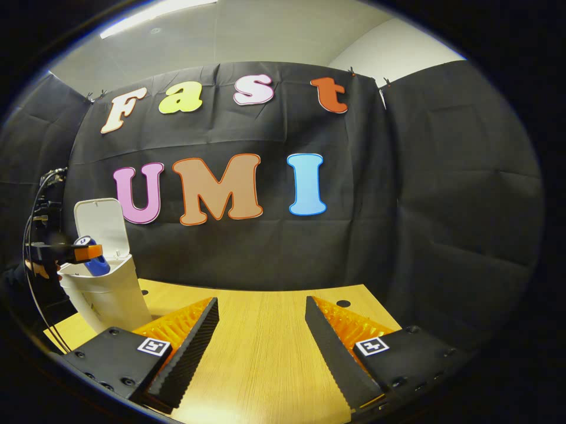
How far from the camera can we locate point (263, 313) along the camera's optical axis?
0.601 meters

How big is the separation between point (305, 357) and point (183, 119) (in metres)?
1.151

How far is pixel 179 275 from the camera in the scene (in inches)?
30.75

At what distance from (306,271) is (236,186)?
1.733 ft

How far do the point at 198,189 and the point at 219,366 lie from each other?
746mm

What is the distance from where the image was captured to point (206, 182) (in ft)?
2.532

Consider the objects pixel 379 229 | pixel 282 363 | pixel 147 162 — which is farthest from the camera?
pixel 379 229

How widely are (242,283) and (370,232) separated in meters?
0.668

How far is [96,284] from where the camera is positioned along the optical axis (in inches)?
9.28

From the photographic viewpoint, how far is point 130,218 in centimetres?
71.4

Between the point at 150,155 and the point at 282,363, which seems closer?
the point at 282,363

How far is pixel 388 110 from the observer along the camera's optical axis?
851mm

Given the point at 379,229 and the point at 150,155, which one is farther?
the point at 379,229

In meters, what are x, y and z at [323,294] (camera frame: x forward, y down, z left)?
(0.747, 0.392, -0.186)

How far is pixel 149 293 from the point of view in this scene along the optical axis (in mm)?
640

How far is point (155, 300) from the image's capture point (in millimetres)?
594

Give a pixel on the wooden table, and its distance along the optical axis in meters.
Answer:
(258, 365), 0.332 meters

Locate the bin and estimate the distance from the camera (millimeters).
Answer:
(111, 291), 271 millimeters

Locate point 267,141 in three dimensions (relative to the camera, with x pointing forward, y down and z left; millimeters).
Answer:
(797, -354, 56)
